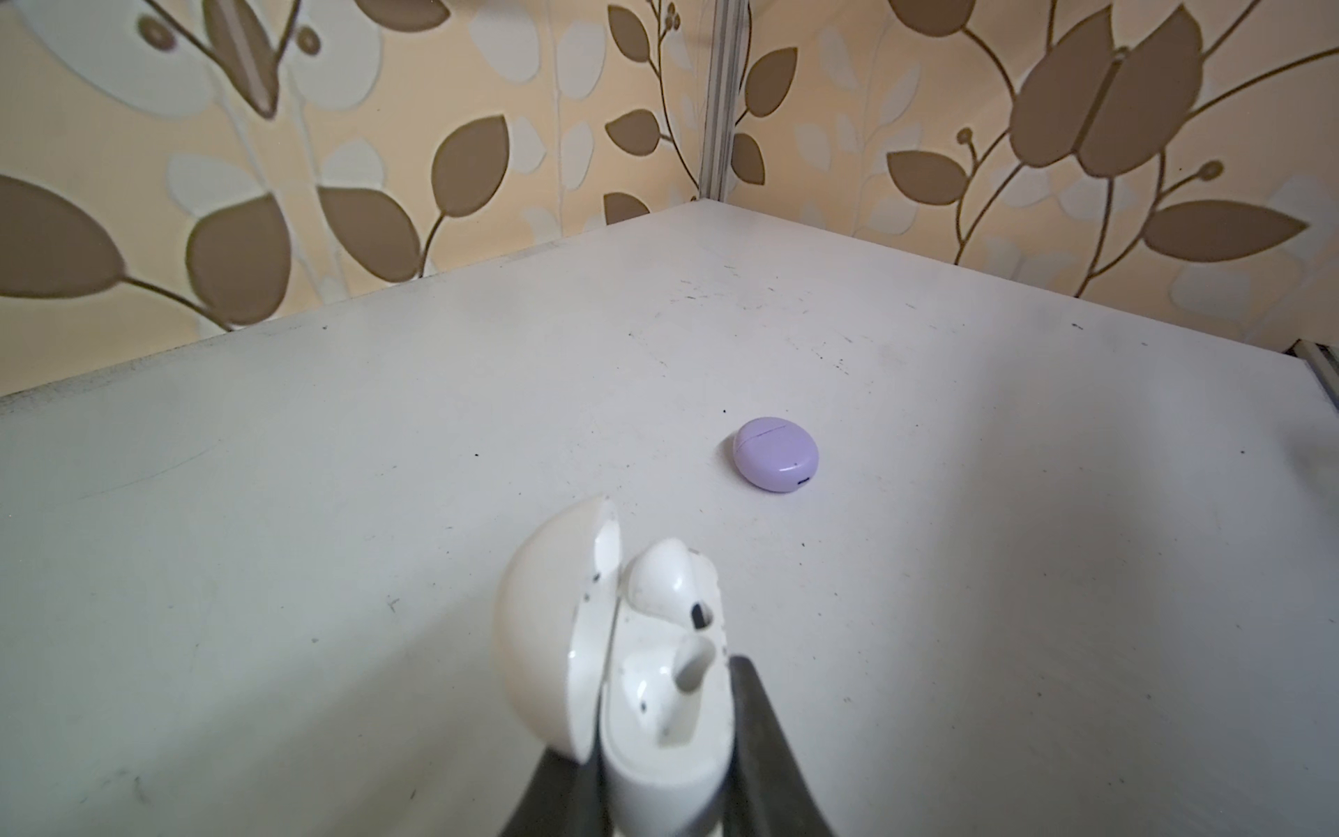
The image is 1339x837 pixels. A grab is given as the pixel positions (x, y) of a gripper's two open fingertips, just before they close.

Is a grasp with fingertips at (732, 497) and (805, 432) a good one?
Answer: Yes

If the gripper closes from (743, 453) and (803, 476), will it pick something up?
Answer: No

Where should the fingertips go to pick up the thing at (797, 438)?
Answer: [[716, 446], [833, 480]]

